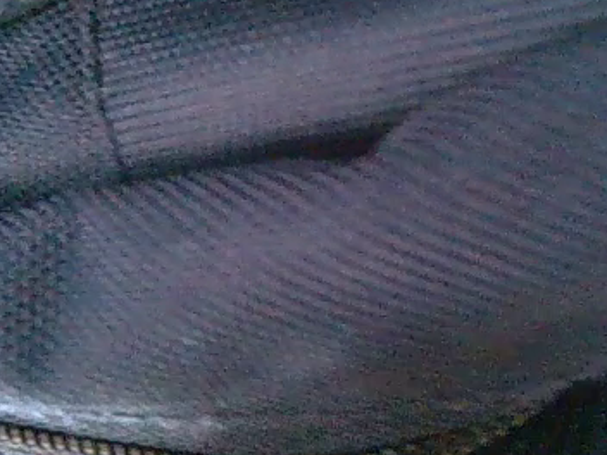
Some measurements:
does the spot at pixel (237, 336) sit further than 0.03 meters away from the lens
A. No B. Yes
B. Yes
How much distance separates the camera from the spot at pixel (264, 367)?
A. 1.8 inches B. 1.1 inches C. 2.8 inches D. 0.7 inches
C. 2.8 inches
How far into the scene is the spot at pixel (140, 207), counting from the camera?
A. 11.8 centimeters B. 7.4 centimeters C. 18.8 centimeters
B. 7.4 centimeters
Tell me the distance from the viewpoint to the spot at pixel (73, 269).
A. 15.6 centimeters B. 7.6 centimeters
B. 7.6 centimeters
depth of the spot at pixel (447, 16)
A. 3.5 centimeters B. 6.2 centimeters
B. 6.2 centimeters
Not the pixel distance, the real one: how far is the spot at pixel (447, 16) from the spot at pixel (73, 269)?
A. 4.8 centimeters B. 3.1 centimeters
A. 4.8 centimeters
